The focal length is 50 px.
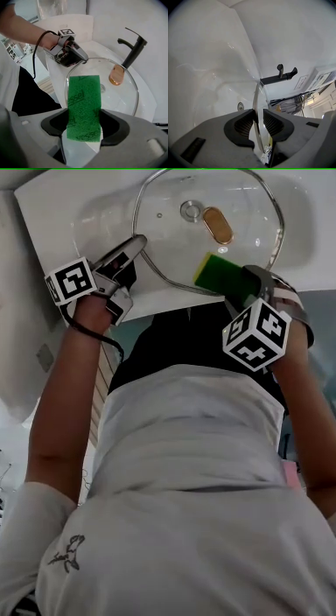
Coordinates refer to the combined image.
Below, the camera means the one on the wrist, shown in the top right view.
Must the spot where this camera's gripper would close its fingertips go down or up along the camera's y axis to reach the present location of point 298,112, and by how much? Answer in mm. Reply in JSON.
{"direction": "down", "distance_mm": 500}

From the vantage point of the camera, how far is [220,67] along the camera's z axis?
5.28 inches

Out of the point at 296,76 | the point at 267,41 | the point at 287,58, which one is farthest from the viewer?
the point at 296,76

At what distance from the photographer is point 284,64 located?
0.280 m

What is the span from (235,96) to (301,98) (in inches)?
41.88

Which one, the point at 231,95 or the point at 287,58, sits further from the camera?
the point at 287,58

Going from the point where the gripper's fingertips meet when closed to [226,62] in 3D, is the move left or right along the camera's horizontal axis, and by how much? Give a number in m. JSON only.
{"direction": "left", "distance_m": 0.094}

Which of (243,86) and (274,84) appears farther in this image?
(274,84)

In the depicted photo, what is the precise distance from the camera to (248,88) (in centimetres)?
23.6

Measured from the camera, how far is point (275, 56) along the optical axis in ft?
0.792

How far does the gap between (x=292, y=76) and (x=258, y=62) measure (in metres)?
0.209

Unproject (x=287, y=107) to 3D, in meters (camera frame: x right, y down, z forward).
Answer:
(0.668, 0.443, 0.743)

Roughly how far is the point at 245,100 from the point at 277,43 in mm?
369

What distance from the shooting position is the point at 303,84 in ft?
1.435

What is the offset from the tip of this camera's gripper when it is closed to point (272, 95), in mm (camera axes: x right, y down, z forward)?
(242, 95, 477)

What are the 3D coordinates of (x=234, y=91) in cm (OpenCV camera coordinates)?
(-8.1, 3.6, 22.9)

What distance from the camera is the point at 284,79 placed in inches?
9.55

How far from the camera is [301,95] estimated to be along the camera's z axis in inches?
22.48

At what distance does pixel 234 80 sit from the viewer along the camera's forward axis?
7.22 inches

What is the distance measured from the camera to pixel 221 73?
0.150m

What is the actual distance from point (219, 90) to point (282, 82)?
0.471m

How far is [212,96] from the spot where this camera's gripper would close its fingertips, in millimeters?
150

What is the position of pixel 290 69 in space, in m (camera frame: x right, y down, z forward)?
(0.290, -0.113, 0.304)

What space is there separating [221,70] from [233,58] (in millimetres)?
53

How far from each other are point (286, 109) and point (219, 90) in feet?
3.477

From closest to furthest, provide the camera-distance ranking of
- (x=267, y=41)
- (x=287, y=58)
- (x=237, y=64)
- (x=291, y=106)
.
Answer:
(x=237, y=64) → (x=267, y=41) → (x=287, y=58) → (x=291, y=106)

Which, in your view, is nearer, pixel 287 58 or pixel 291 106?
pixel 287 58
